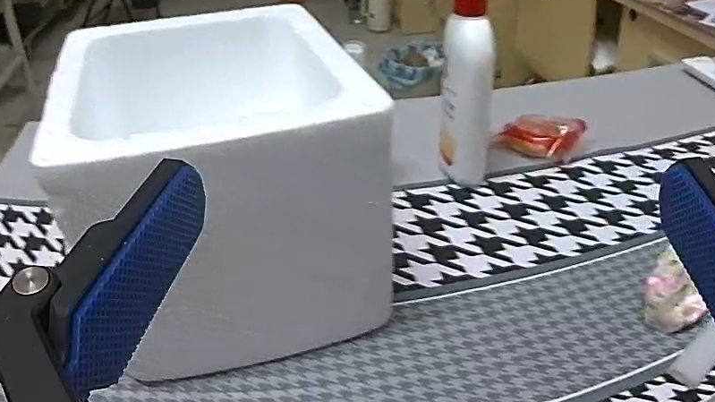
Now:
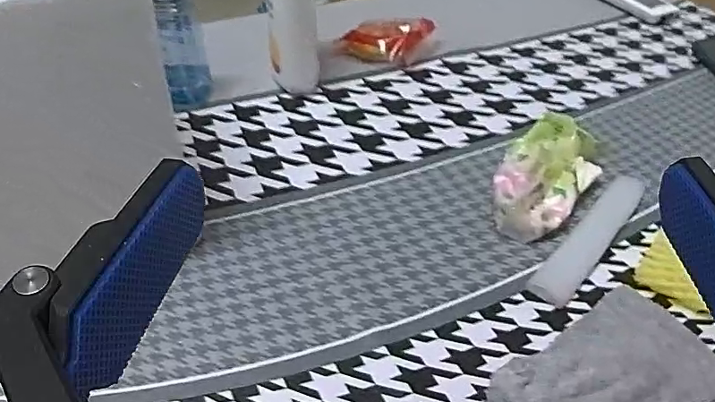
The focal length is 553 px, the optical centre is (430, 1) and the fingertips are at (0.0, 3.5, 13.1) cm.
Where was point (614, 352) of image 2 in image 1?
out of view
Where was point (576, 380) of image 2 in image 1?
out of view
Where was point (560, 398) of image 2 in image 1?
out of view
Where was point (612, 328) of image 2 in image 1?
out of view
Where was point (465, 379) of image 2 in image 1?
out of view
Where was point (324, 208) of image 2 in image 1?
[498, 296]
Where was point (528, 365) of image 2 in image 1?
out of view
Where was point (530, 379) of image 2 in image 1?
out of view
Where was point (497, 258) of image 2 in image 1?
[644, 346]
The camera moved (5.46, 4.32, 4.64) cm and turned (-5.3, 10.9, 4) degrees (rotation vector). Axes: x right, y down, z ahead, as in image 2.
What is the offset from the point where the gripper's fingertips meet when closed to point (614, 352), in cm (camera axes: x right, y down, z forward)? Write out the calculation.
In image 1: out of view, so can't triangulate
Depth by eye ≈ 18.7 cm
Right of the camera ≈ 7.6 cm
Down from the camera ≈ 14.6 cm
From the fingertips = (right, down, depth) − fingertips = (7.6, 14.6, 18.7) − (0.0, 3.5, 13.1) = (7.6, 11.1, 5.6) cm
Would the fingertips close on that exact spot? no
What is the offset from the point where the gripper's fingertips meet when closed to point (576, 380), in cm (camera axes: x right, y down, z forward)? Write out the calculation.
In image 1: out of view, so can't triangulate
Depth by eye ≈ 17.0 cm
Right of the camera ≈ 5.6 cm
Down from the camera ≈ 14.5 cm
From the fingertips = (right, down, depth) − fingertips = (5.6, 14.5, 17.0) − (0.0, 3.5, 13.1) = (5.6, 11.0, 3.9) cm
Would the fingertips close on that exact spot? no
